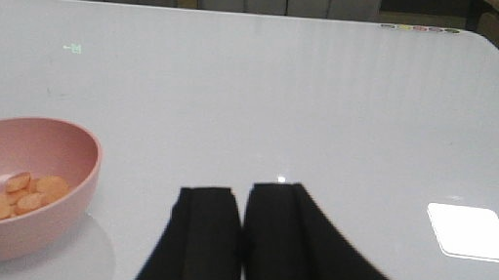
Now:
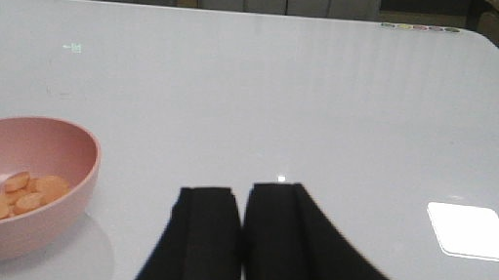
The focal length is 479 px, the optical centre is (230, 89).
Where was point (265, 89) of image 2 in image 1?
[265, 89]
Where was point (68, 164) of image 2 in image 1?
[69, 164]
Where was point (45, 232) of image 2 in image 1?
[46, 232]
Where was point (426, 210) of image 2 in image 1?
[426, 210]
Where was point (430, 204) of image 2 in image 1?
[430, 205]
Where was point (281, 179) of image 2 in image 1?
[281, 179]
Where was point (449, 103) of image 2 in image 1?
[449, 104]
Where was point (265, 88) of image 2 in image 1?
[265, 88]
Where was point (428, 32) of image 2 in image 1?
[428, 33]
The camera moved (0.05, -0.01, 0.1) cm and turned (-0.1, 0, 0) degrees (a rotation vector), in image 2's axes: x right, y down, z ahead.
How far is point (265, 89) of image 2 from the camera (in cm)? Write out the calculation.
Same point in image 1: (265, 89)
Lens distortion: small
With the camera's turn undone = (265, 89) rotated by (0.1, 0, 0) degrees = (265, 88)
Shift in y = 88 - 89 = -1 px, too small to triangulate
Depth ≈ 60.5 cm
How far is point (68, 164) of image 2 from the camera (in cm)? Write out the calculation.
Same point in image 1: (69, 164)
Lens distortion: small
With the camera's turn undone = (69, 164) rotated by (0.1, 0, 0) degrees = (69, 163)
Shift in x = 69 - 68 = 1 px, too small to triangulate
Depth ≈ 39.5 cm
